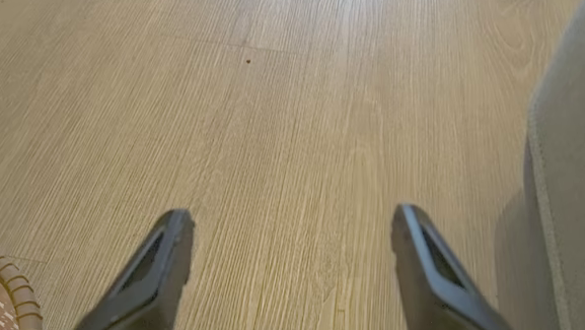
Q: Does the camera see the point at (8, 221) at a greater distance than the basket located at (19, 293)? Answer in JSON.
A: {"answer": true}
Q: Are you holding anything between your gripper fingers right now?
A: No, nothing is held.
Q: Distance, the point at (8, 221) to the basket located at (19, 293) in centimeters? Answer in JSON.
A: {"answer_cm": 22.8}
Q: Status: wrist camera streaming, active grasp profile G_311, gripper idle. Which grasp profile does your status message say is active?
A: G_311
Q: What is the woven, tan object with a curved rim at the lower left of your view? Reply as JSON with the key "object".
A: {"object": "wicker basket"}
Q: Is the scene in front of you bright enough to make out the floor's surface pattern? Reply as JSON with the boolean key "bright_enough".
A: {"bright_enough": true}
